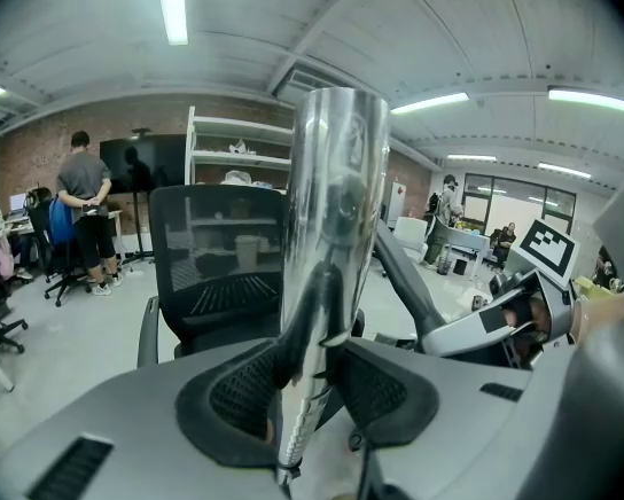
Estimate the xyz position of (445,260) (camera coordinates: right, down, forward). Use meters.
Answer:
(2.816, 0.217, 3.175)

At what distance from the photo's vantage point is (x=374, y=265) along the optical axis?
9.609ft

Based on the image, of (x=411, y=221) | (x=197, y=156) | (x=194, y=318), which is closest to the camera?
(x=194, y=318)

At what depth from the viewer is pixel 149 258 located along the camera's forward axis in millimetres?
2056

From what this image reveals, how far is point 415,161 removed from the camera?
15.870 ft

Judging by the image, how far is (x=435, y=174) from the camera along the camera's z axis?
544.2cm

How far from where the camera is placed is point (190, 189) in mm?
504

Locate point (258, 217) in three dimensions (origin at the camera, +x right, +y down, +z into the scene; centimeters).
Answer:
(-20.6, -12.8, 64.9)

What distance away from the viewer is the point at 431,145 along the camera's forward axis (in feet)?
12.437

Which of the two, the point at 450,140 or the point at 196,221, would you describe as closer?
the point at 196,221

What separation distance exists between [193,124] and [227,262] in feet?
7.279

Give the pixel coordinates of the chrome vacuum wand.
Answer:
(334, 192)

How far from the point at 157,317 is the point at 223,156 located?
2152 mm

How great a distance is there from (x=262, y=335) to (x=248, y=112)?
3.255 meters

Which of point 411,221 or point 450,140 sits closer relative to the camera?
point 411,221

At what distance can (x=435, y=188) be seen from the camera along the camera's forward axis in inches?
218.19

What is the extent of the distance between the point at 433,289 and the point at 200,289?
2.823 m

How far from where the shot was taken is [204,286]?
51.6 cm
